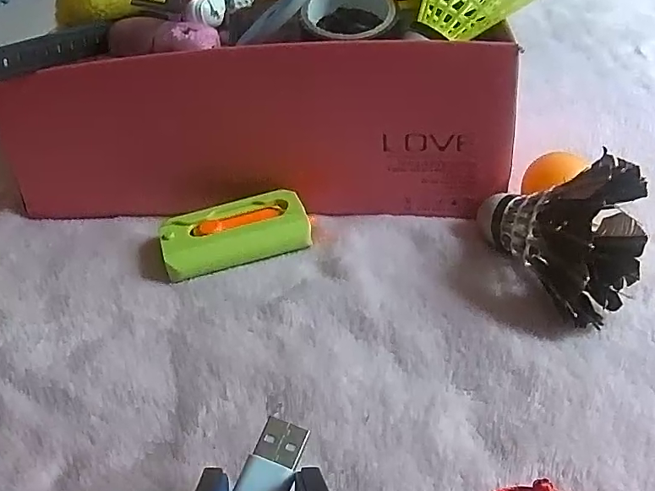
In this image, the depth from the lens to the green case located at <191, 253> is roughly 28.3 cm.
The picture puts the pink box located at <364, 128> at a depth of 27.6 cm.
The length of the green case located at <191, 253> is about 6.9 cm.
